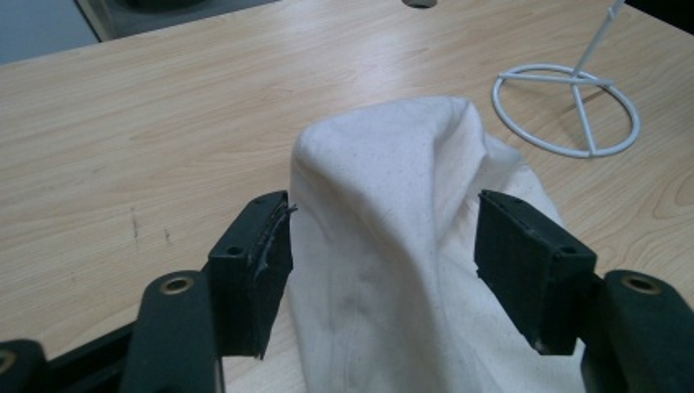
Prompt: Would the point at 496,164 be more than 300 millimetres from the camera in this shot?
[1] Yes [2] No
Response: [2]

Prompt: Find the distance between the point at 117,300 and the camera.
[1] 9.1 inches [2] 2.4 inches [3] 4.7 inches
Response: [1]

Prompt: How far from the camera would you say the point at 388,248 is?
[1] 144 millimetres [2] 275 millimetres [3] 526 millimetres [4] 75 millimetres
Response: [1]

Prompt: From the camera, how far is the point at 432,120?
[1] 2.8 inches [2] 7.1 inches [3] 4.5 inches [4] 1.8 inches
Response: [2]

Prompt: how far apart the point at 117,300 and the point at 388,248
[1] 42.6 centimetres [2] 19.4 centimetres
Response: [2]

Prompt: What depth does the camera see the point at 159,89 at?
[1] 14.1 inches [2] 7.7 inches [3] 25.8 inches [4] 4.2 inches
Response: [1]

